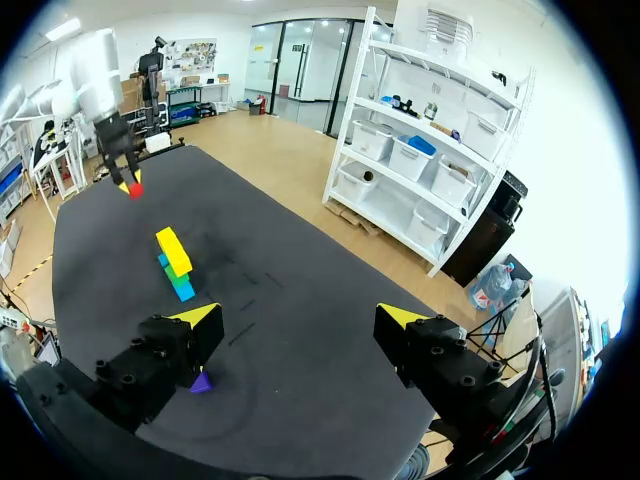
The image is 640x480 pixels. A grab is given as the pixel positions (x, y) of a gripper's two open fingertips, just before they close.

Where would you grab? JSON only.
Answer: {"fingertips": [[160, 267], [189, 252]]}

